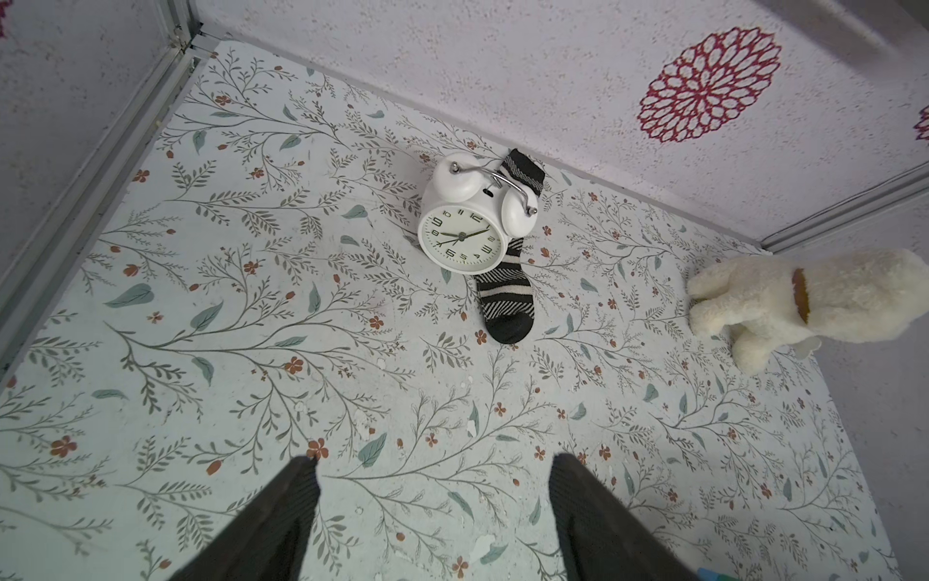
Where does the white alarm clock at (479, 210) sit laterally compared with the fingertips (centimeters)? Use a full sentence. The TCP must translate sideways to align with the white alarm clock at (479, 210), by 3.6 cm right.
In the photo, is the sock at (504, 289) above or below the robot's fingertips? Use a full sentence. In the photo, the sock at (504, 289) is above the robot's fingertips.
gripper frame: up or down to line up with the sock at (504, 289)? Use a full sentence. For pointing at the sock at (504, 289), the required vertical shift in the gripper frame is down.
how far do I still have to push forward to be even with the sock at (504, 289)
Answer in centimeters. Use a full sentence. Along where the gripper points, the separation between its tips and the sock at (504, 289) is 30.8 cm.
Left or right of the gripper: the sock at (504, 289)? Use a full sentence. For alignment with the sock at (504, 289), the direction of travel is right.
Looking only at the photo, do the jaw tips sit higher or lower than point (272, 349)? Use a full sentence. In the photo, the jaw tips appear lower than point (272, 349).
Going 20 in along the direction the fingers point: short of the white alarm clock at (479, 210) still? No
